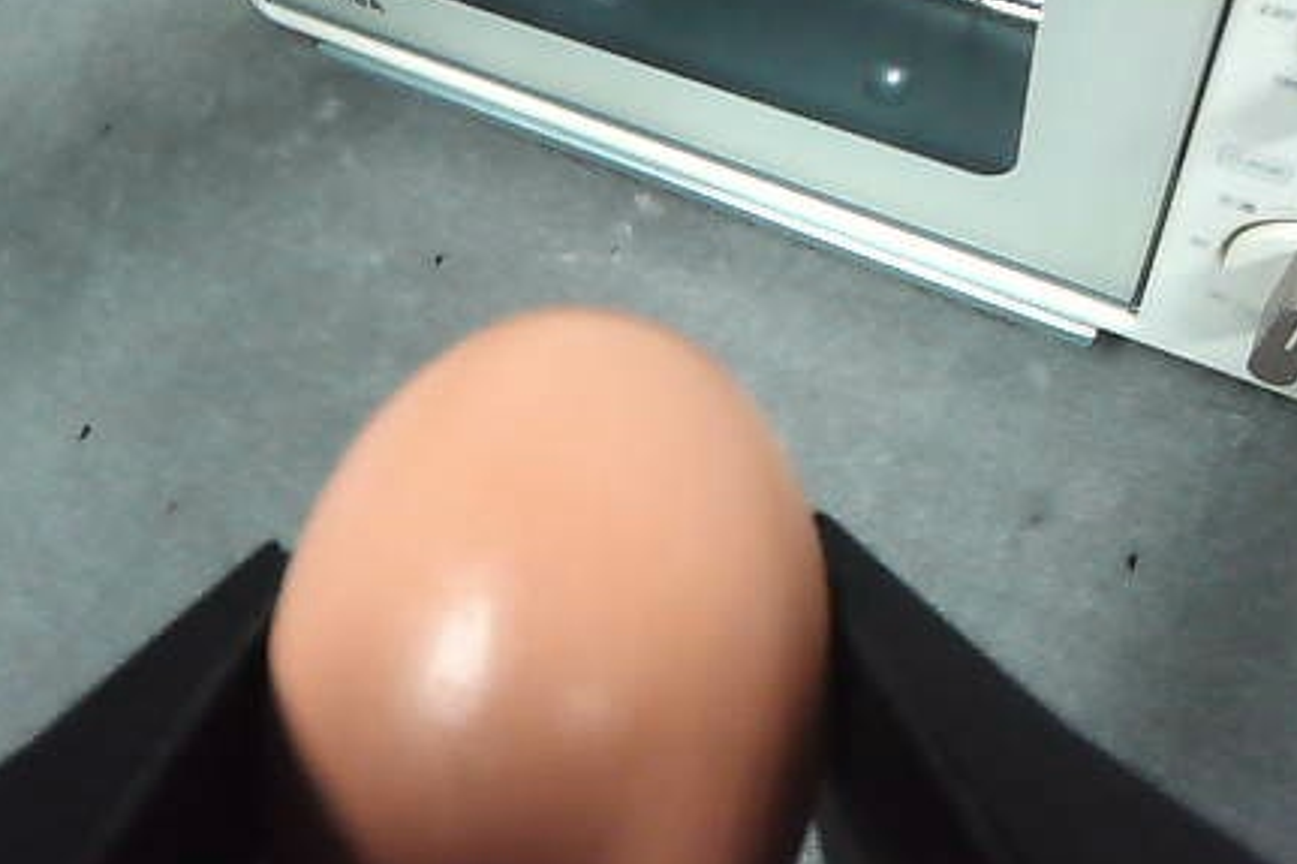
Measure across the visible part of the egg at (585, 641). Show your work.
Actual size ≈ 4.0 cm
Opposite edges: (269, 641), (829, 641)
Apparent size = 829 - 269 = 560 px
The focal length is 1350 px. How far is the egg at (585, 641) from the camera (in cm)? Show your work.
Depth = focal length · actual size / apparent size = 1350 · 4.0 / 560 = 9.6 cm
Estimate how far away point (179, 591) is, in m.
0.387
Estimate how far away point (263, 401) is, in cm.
41.6
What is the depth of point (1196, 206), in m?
0.292
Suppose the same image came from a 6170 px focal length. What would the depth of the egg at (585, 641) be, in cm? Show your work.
Depth = focal length · actual size / apparent size = 6170 · 4.0 / 560 = 44.1 cm
